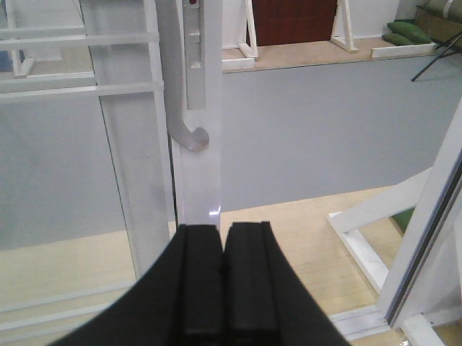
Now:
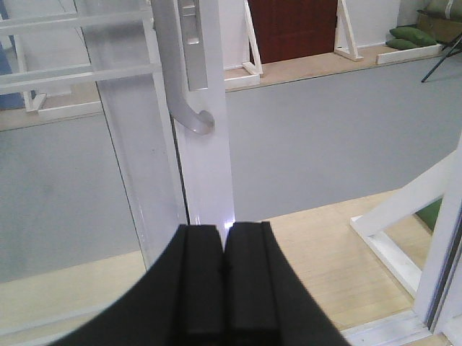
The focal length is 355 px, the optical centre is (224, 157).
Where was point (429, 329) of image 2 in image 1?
[389, 324]
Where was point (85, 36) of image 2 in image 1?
[91, 51]
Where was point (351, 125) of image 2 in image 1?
[339, 119]
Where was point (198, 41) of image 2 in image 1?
[200, 65]
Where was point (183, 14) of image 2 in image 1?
[188, 40]
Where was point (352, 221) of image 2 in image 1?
[329, 217]
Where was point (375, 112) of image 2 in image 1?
[363, 108]
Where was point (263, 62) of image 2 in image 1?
[259, 44]
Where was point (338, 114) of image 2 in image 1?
[328, 107]
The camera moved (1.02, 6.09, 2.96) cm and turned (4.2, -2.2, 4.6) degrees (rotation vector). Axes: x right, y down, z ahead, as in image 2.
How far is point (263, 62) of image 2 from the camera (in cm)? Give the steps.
In image 1: (259, 44)
Lens distortion: small
With the camera's turn undone = (259, 44) rotated by (-4.2, 2.2, -4.6) degrees = (264, 69)
Parallax in y = 69 - 62 = 7 px, too small to triangulate
Depth by eye ≈ 319.7 cm
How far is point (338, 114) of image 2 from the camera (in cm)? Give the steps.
In image 1: (328, 107)
Lens distortion: small
With the camera's turn undone = (328, 107) rotated by (-4.2, 2.2, -4.6) degrees = (339, 124)
Parallax in y = 124 - 114 = 10 px
Pixels from centre = 124 - 157 = -33 px
Depth = (focal length · move down - pixels from centre · move ahead) / parallax = (355 · 6.09 - (-33) · 2.96) / 10 = (2161.95 - (-97.68)) / 10 = 2259.63 / 10 = 226.0 cm
